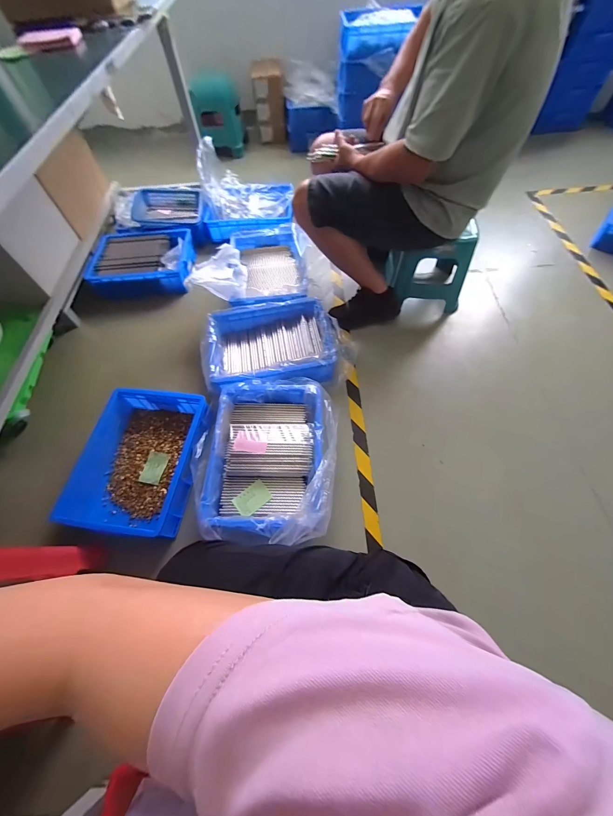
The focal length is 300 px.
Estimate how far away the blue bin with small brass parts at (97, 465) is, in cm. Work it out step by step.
Endpoints: (152, 390), (113, 537)
Physical span ~ 44.2 cm
Apparent span = sqrt((152 - 113)**2 + (537 - 390)**2) = 152 px
Distance = focal length * physical span / apparent span = 300 * 44.2 / 152 = 87.2 cm
